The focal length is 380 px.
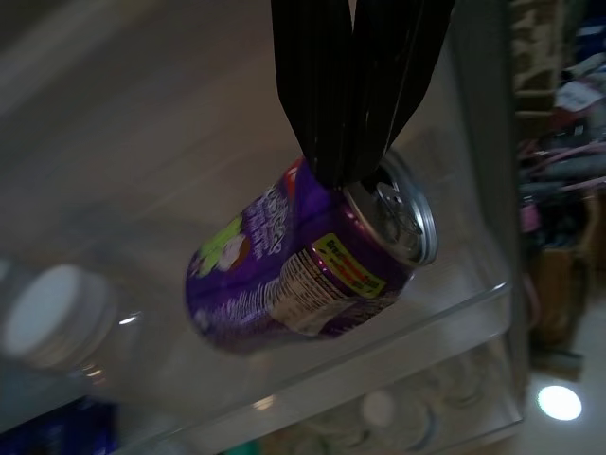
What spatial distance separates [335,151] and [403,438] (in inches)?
12.36

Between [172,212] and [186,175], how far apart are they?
0.085 ft

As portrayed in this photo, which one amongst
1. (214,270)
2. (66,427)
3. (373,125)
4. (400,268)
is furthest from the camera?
(66,427)

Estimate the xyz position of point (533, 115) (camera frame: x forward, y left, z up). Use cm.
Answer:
(45.5, -28.7, 14.7)

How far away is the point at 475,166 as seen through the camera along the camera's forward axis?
20.3 centimetres

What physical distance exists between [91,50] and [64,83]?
0.017 meters

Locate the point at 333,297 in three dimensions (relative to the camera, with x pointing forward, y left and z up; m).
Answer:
(0.111, -0.009, -0.019)

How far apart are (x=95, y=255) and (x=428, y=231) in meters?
0.180

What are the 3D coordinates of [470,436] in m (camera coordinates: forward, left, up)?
(0.379, -0.173, -0.209)

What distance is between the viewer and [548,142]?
0.504 meters

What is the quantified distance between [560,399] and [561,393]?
10 millimetres

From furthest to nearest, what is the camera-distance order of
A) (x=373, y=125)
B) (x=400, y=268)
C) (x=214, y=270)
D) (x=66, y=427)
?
1. (x=66, y=427)
2. (x=214, y=270)
3. (x=400, y=268)
4. (x=373, y=125)

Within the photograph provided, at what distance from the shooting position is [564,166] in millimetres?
496

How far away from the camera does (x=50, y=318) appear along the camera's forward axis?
127 mm

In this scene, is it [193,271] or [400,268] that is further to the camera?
[193,271]

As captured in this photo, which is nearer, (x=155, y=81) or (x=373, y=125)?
(x=373, y=125)

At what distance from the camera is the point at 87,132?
0.155 metres

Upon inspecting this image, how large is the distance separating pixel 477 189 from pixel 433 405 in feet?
0.749

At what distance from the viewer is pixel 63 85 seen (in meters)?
0.134

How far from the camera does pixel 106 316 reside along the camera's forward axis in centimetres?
15.1

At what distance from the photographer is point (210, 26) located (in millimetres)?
134

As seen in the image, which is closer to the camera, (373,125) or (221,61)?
(373,125)

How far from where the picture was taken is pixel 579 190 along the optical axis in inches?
19.06
